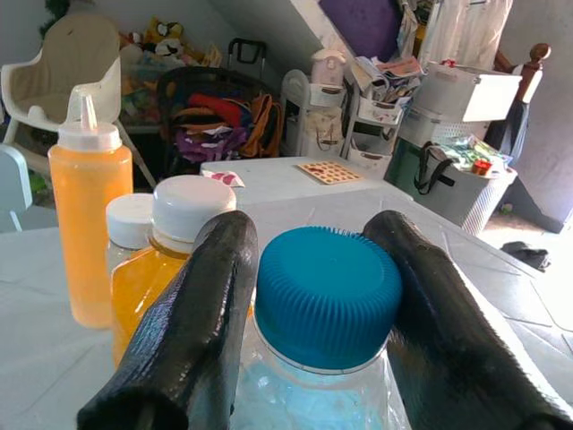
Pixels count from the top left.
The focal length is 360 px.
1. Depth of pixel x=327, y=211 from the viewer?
59.5 cm.
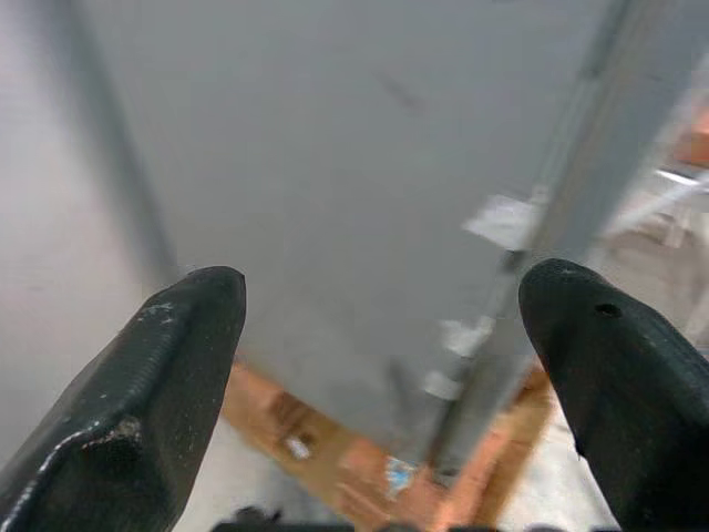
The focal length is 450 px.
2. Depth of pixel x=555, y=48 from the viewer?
22.1 cm.
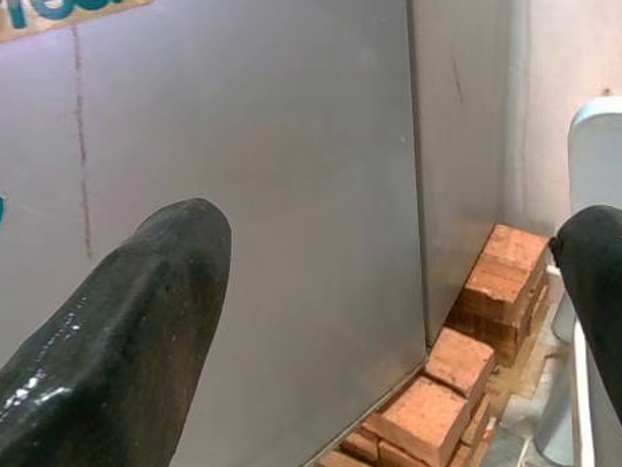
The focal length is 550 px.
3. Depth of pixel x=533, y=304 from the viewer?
95.7 cm.
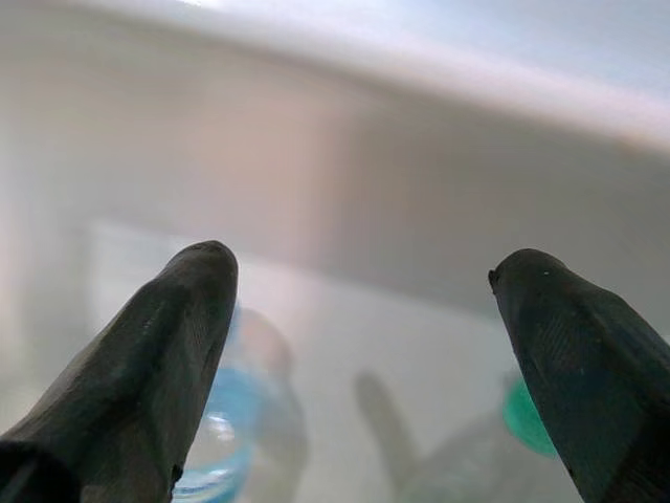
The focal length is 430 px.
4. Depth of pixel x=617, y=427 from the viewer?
6.2 cm.
